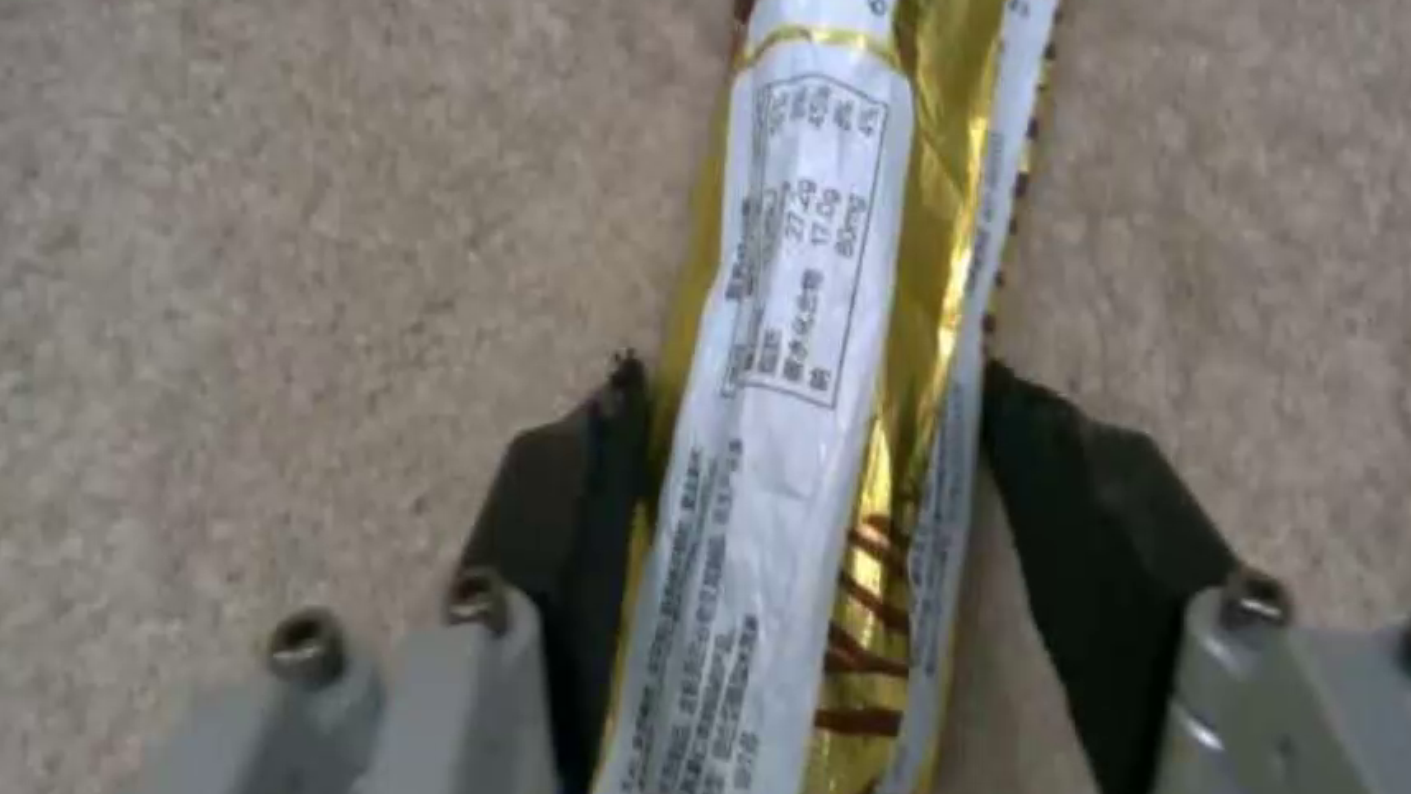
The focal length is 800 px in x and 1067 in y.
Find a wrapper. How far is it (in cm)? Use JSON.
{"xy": [781, 677], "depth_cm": 10.4}
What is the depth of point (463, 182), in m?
0.134
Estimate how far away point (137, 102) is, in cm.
13.1
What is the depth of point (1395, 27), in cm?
14.7
